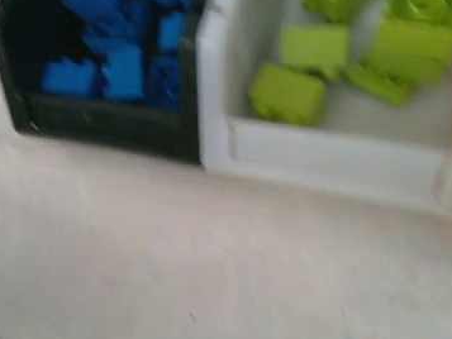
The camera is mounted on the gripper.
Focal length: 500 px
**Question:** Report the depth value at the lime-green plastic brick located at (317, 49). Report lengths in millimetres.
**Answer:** 242 millimetres.

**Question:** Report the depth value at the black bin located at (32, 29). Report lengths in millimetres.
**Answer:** 278 millimetres.

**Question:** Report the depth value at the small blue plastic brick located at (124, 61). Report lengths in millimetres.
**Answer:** 280 millimetres.

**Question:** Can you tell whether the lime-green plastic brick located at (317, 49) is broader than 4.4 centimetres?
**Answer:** No.

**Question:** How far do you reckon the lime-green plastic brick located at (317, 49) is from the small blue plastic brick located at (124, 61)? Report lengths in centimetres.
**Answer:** 10.4 centimetres.

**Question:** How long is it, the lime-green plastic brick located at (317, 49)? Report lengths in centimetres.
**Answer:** 3.2 centimetres.

